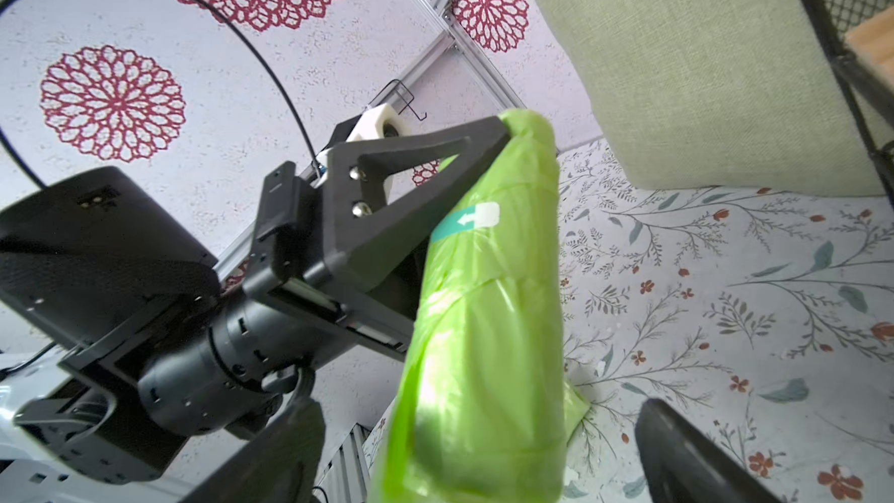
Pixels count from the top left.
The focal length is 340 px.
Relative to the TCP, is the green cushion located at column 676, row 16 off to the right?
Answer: yes
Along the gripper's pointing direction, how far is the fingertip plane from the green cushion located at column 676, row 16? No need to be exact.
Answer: around 10 in
